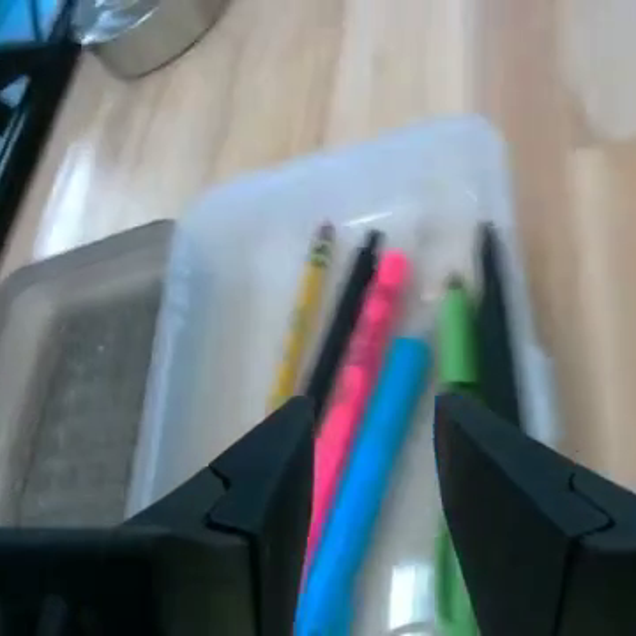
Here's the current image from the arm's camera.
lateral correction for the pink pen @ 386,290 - Right.
